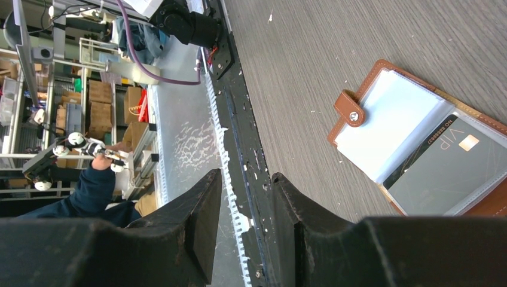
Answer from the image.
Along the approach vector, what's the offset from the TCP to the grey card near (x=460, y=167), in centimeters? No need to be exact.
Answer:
3
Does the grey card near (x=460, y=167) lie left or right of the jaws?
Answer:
right
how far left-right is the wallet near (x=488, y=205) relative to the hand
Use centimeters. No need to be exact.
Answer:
18 right
